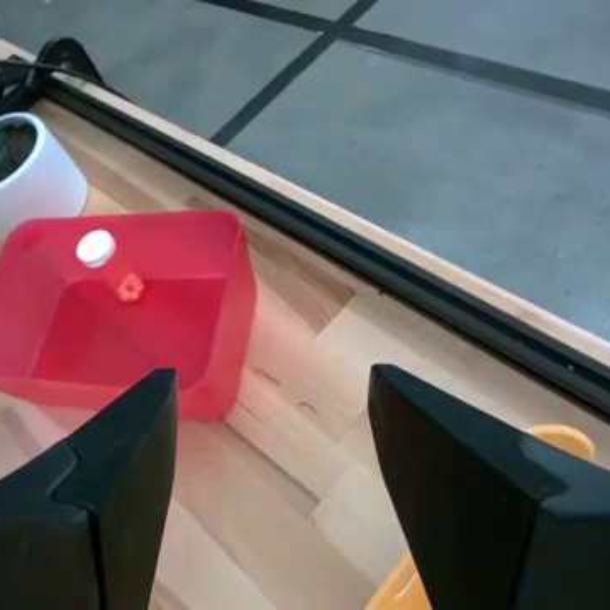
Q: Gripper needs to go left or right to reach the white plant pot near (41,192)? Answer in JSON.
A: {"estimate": "left"}
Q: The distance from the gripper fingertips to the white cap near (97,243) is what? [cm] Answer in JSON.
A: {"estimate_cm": 29.4}
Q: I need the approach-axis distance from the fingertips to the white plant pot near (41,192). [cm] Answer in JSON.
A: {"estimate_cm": 36.2}
